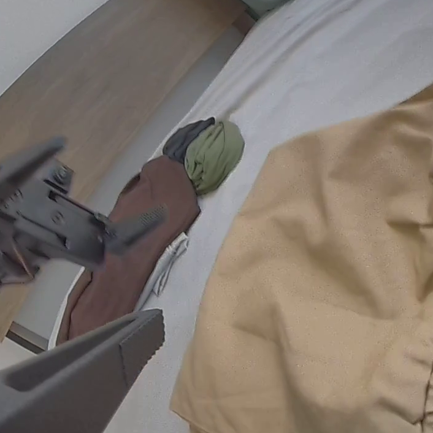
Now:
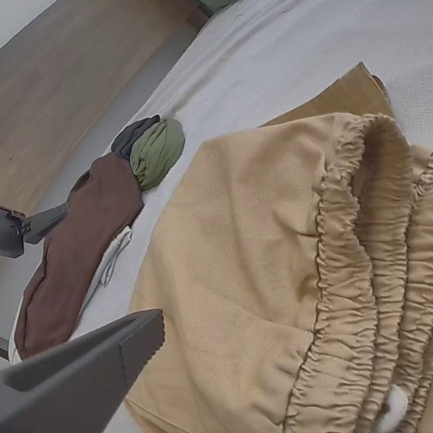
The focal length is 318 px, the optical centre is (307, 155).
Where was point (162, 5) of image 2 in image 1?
[209, 8]
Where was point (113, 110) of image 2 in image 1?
[160, 113]
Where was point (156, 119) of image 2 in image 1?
[210, 122]
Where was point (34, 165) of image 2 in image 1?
[81, 166]
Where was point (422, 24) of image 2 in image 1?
out of view
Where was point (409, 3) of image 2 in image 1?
out of view
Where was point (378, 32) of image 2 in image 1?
out of view
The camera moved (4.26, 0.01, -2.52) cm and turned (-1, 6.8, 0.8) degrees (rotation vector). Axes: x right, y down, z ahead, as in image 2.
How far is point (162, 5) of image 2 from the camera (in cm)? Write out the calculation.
Same point in image 1: (209, 8)
Lens distortion: too large to triangulate
Depth ≈ 117.2 cm
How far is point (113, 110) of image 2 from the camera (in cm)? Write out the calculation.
Same point in image 1: (160, 113)
Lens distortion: too large to triangulate
Depth ≈ 96.6 cm
